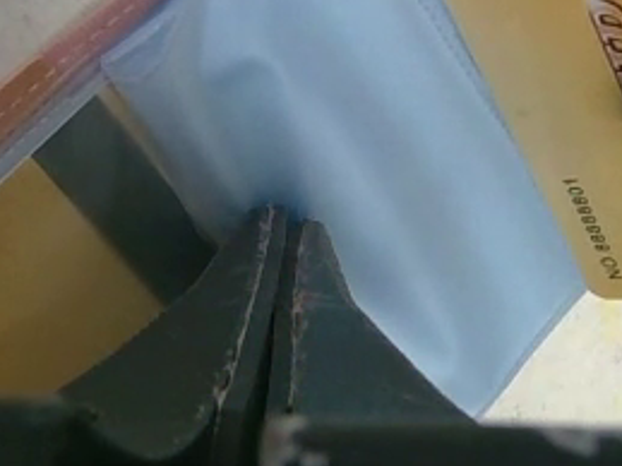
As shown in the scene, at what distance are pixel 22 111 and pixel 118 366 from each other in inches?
2.15

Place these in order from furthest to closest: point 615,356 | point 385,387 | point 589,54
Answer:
point 615,356, point 589,54, point 385,387

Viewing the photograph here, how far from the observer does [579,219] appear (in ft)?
0.56

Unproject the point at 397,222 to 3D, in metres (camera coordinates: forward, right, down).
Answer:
(0.158, 0.014, -0.002)

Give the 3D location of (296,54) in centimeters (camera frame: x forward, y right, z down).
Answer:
(14.2, -0.2, -2.7)

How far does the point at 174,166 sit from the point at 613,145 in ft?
0.23

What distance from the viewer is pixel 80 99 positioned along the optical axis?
0.433 ft

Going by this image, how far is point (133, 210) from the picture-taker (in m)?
0.14

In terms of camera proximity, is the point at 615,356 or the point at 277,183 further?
the point at 615,356

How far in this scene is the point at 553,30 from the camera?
14.4 centimetres

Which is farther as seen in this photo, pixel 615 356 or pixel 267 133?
pixel 615 356

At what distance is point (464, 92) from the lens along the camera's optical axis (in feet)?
0.52

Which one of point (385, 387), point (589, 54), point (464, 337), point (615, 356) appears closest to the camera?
point (385, 387)

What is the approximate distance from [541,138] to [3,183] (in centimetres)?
8.8

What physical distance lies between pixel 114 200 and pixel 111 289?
13 millimetres

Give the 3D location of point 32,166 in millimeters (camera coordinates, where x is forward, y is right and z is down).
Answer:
(130, -38, -9)

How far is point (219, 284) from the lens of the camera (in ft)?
0.37

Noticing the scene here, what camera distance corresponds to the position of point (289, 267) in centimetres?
12.1

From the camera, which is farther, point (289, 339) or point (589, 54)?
point (589, 54)

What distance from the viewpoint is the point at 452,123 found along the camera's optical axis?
0.16m

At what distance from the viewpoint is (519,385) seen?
0.20m

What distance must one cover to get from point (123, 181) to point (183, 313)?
0.04 metres

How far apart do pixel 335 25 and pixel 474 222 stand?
0.04 m
